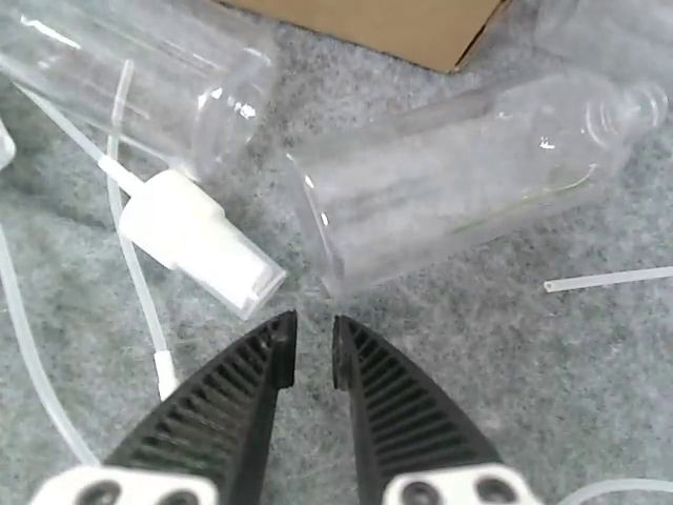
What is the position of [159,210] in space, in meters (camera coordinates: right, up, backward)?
(-0.050, 0.011, -0.127)

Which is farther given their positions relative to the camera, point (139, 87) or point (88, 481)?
point (139, 87)

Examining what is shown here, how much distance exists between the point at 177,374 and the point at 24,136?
3.26 inches

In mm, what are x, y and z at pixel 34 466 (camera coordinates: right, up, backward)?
(-84, -58, -128)

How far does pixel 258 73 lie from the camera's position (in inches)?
5.92

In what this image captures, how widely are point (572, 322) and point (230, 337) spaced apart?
106mm

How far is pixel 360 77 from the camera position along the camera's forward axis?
0.505 feet

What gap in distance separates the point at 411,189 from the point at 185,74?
0.079m

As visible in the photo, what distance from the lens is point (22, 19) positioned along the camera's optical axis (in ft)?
0.470

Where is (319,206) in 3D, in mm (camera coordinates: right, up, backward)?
(-8, 14, -146)

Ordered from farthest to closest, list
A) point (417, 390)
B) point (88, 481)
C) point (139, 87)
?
point (139, 87)
point (417, 390)
point (88, 481)

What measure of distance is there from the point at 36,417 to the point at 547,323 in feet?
0.497

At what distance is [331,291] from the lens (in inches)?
5.66

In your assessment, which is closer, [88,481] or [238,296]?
[88,481]

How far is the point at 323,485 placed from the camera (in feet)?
0.448

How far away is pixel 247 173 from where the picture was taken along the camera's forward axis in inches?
5.73

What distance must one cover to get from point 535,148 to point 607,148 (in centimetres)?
2.5

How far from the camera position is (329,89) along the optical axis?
0.152 metres

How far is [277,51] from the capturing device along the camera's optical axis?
15.2 centimetres

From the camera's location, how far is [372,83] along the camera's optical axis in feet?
0.507

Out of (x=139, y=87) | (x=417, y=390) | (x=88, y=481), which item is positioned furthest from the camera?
(x=139, y=87)

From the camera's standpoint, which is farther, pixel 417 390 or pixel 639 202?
pixel 639 202

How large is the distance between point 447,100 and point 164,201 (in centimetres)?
9.4
